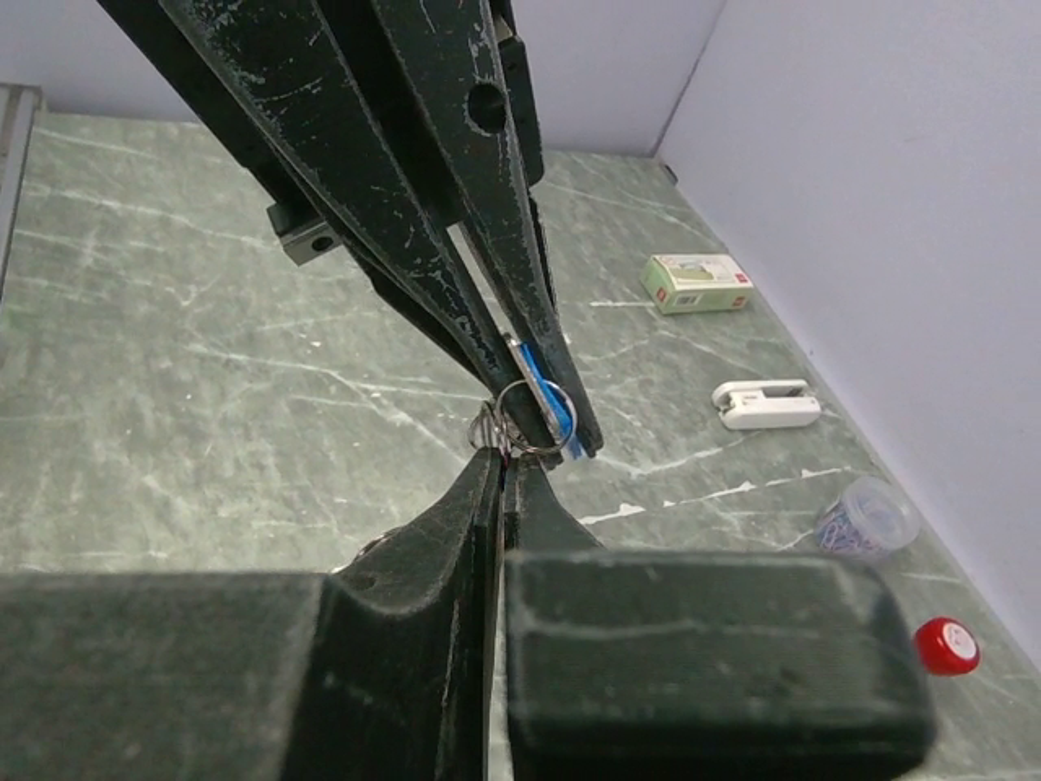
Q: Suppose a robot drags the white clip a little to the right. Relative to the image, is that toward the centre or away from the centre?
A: Away from the centre.
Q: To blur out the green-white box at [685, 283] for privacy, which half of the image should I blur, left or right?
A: Right.
